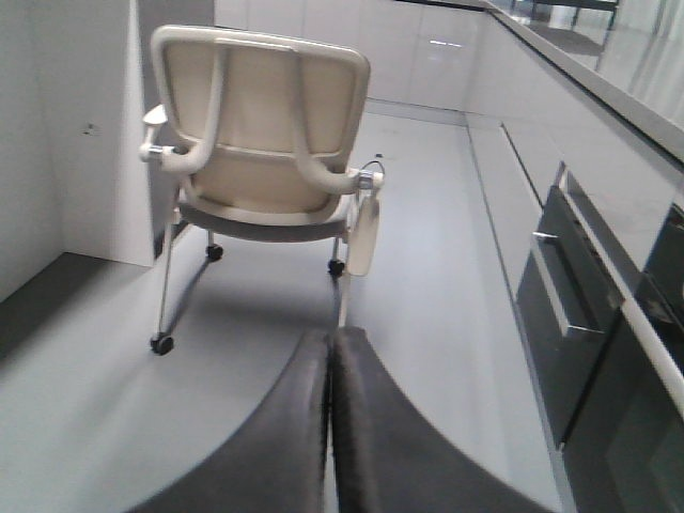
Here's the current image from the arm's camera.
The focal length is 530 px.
1. If you measured straight from the point at (494, 234) to the point at (229, 193) with a ruler, what would you get?
Options: 5.46 m | 2.71 m | 1.34 m | 0.66 m
1.34 m
2. The point at (497, 188) is it farther from camera than the point at (17, 229)?
Options: Yes | No
Yes
3. Could you estimate how far the point at (229, 193) is from the camera?
Options: 1.21 m | 4.69 m | 2.38 m | 0.61 m
1.21 m
4. Taking depth into account, what's the distance between the point at (557, 141) and the point at (497, 188)?
Options: 1.19 m | 0.81 m
0.81 m
